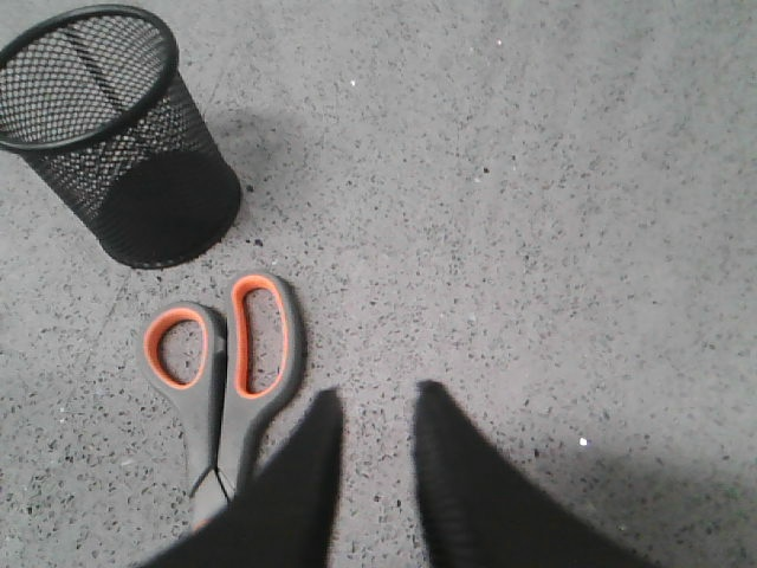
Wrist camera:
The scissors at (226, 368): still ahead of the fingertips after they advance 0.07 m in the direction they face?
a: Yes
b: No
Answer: a: Yes
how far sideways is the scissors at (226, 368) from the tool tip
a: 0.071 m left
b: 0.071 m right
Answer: a: 0.071 m left
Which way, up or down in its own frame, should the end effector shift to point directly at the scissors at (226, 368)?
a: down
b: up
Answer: a: down
